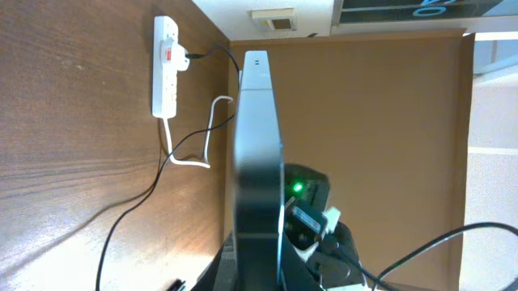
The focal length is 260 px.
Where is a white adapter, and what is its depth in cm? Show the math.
Location: (170, 60)
Edges: (169, 117), (172, 19)
Size in the image = sqrt((172 - 169)**2 + (117 - 19)**2) = 98 px
Physical size ~ 20.5 cm
Distance = focal length * physical size / size in the image = 260 * 20.5 / 98 = 54.4 cm
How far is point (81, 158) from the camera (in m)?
0.38
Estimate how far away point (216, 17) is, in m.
0.78
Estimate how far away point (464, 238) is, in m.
0.79
